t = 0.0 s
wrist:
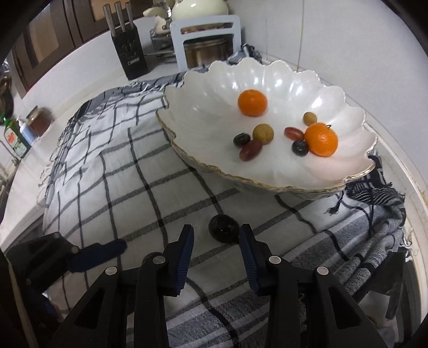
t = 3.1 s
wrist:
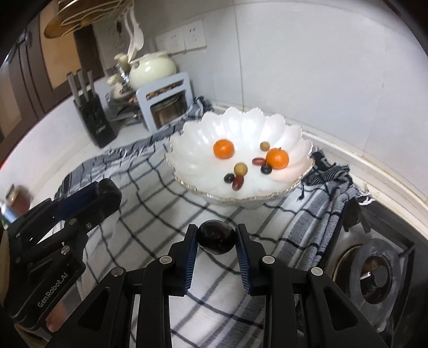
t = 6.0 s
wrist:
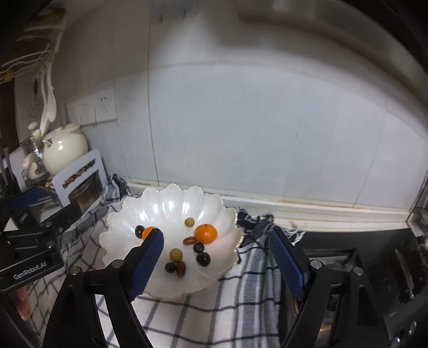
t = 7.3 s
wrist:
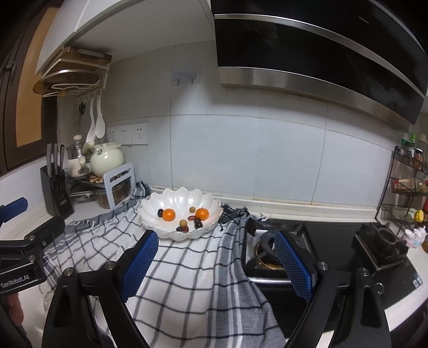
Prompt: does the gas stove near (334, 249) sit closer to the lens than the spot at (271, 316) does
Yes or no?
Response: No.

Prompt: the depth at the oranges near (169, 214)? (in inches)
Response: 21.0 in.

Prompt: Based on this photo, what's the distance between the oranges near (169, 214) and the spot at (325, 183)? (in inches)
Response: 24.0 in.

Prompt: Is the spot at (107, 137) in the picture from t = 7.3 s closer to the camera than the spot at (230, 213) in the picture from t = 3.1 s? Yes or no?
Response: No.

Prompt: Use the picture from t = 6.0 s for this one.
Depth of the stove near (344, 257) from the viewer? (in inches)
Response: 9.4 in.

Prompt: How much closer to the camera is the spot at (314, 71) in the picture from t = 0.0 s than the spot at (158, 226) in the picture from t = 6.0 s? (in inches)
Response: 5.7 in.

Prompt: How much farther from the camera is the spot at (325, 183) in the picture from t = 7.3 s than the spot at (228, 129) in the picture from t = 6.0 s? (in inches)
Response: 8.8 in.

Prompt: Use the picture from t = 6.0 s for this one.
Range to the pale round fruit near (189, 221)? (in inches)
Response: 14.5 in.

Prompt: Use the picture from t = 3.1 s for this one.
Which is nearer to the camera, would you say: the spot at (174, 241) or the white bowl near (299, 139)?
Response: The spot at (174, 241).

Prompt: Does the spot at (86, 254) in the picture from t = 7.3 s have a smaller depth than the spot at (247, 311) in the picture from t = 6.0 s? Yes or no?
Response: No.

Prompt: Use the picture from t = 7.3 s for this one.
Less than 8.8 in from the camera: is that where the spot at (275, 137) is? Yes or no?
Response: No.

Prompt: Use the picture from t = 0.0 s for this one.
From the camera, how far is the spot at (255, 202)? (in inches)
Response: 6.6 in.

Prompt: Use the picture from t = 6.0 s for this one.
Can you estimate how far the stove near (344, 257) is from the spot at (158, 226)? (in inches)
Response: 16.8 in.

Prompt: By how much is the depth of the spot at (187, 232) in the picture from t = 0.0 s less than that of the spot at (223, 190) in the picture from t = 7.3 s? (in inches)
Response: 21.6 in.

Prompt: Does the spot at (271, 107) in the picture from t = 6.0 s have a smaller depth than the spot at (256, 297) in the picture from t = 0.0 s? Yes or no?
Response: No.

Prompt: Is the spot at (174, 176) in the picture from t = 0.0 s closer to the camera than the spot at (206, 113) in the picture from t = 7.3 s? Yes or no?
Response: Yes.

